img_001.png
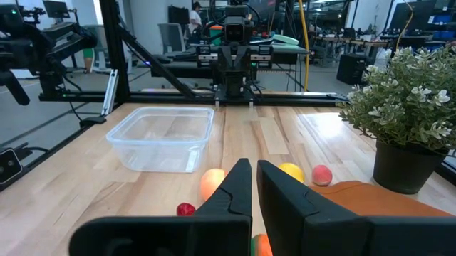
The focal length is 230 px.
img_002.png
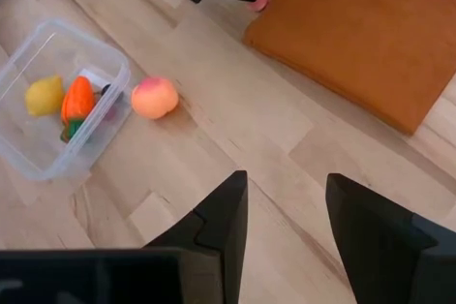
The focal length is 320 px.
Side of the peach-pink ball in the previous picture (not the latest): right.
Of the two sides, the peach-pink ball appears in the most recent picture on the left.
